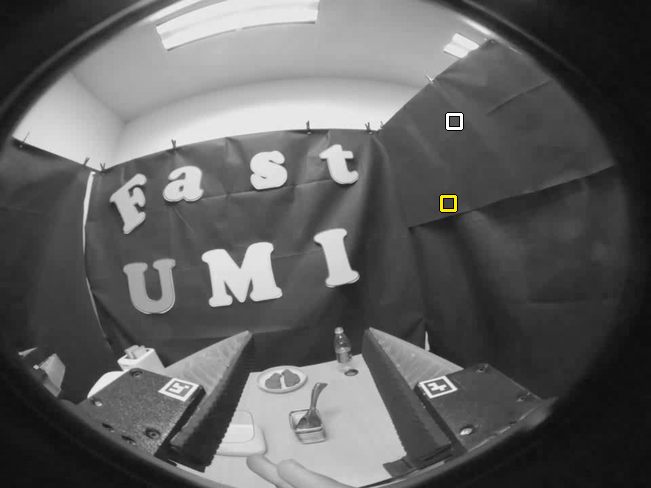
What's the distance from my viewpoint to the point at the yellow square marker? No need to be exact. 85 centimetres
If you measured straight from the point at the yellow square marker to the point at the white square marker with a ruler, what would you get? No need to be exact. 44 centimetres
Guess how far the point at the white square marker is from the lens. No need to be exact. 68 centimetres
